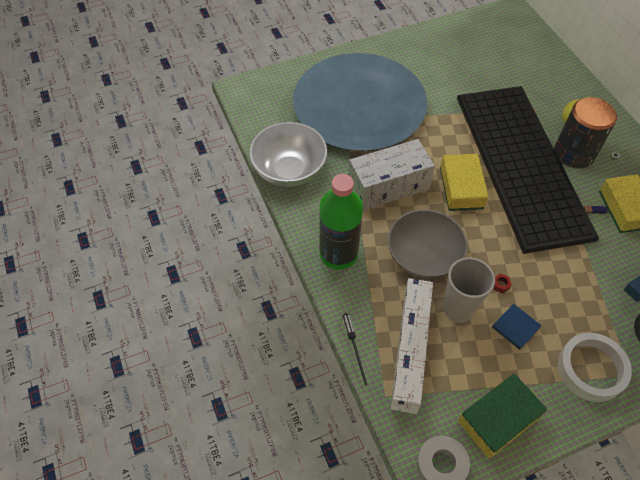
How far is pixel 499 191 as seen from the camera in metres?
1.120

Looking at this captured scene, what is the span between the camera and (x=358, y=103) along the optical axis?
124.3 cm

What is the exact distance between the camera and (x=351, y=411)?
165.1cm

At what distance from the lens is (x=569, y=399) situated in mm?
935

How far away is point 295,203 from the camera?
1.121 meters

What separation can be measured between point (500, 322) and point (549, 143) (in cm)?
38.1

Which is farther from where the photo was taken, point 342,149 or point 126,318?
point 126,318

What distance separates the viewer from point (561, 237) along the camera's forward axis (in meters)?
1.064

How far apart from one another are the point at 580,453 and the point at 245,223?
1.101 meters

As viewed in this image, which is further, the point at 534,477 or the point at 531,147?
the point at 534,477

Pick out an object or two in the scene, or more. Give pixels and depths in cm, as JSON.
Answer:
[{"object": "bottle", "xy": [340, 224], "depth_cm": 94.0}, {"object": "screwdriver", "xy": [351, 337], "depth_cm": 97.4}]

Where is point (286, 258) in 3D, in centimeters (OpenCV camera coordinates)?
(-9.8, 5.4, 189.5)

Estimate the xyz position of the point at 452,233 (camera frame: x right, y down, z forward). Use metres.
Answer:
(0.217, -0.011, 1.065)

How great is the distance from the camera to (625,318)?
1.005 meters

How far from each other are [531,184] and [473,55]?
34.9 centimetres

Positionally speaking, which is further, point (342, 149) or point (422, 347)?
point (342, 149)

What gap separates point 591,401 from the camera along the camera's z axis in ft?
3.064

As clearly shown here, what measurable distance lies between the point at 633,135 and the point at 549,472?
0.840 metres
